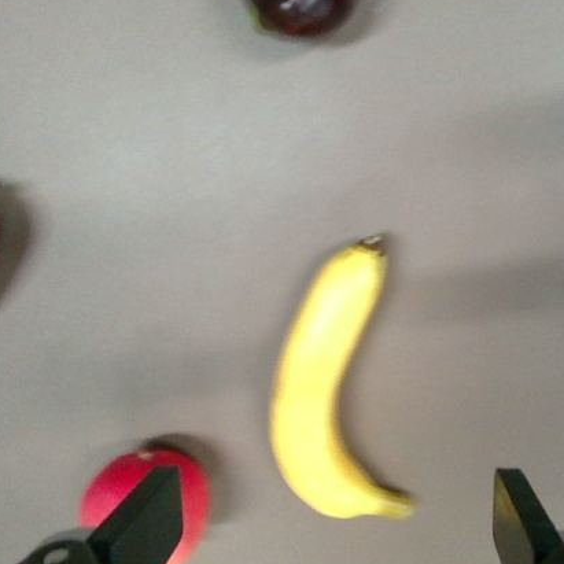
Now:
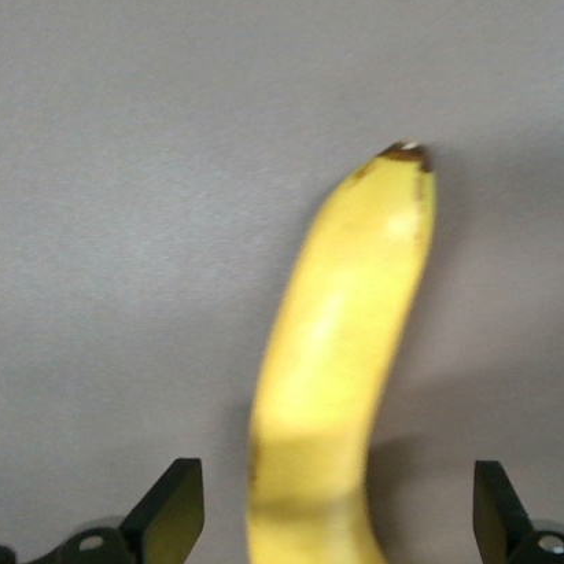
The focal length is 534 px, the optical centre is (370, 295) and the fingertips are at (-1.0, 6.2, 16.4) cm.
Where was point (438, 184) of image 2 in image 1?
[388, 261]
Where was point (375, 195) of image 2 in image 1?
[350, 268]
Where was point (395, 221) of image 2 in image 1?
[361, 281]
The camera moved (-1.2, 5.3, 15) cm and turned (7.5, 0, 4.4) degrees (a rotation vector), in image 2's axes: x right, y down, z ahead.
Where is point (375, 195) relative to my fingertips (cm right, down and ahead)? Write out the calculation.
Same point in image 1: (350, 268)
Lens distortion: small
With the camera's turn undone = (350, 268) rotated by (-7.5, 0, -4.4) degrees = (351, 340)
Parallax in y = 340 − 195 = 145 px
Pixels from centre = 340 − 295 = 45 px
Depth = (focal length × move down − pixels from centre × move ahead) / parallax = (534 × 5.3 − 45 × 15) / 145 = (2830.2 − 675) / 145 = 2155.2 / 145 = 14.9 cm
Right of the camera = (x − centre x) × depth / focal length = (375 − 370) × 14.9 / 534 = 0.1 cm
Down from the camera = (y − centre y) × depth / focal length = (195 − 295) × 14.9 / 534 = -2.8 cm
From the fingertips = (right, down, depth) − fingertips = (0.1, -2.8, 14.9) − (-1.0, 6.2, 16.4) = (1.1, -9.0, -1.5) cm
Between the fingers? no
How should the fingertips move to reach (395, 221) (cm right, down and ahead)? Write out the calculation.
Same point in image 1: (361, 281)
Lens distortion: small
With the camera's turn undone = (361, 281) rotated by (-7.5, 0, -4.4) degrees = (363, 352)
Parallax in y = 352 − 221 = 131 px
Pixels from centre = 352 − 295 = 57 px
Depth = (focal length × move down − pixels from centre × move ahead) / parallax = (534 × 5.3 − 57 × 15) / 131 = (2830.2 − 855) / 131 = 1975.2 / 131 = 15.1 cm
Right of the camera = (x − centre x) × depth / focal length = (395 − 370) × 15.1 / 534 = 0.7 cm
Down from the camera = (y − centre y) × depth / focal length = (221 − 295) × 15.1 / 534 = -2.1 cm
From the fingertips = (right, down, depth) − fingertips = (0.7, -2.1, 15.1) − (-1.0, 6.2, 16.4) = (1.7, -8.3, -1.3) cm
Between the fingers? no
